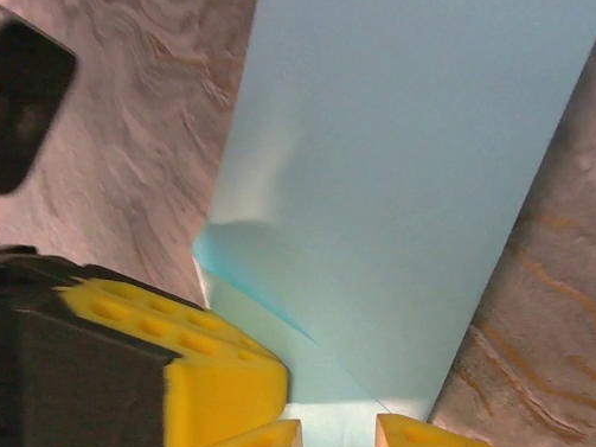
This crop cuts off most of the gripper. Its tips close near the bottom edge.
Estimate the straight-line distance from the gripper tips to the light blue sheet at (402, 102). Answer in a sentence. The light blue sheet at (402, 102) lies roughly 7.8 centimeters from the fingertips.
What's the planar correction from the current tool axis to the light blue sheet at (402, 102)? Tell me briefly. Shift 1.6 centimeters right and 5.9 centimeters up.
